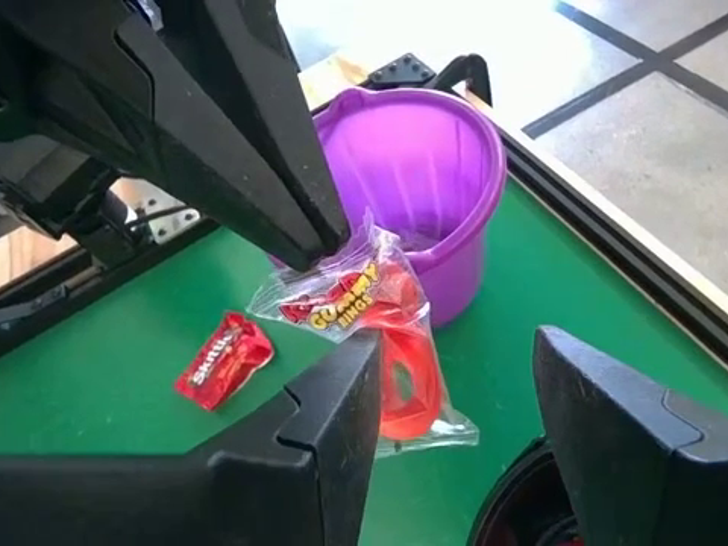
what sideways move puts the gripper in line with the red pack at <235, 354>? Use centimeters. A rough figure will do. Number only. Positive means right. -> -17
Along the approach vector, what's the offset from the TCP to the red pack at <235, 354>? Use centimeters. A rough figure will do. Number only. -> 26
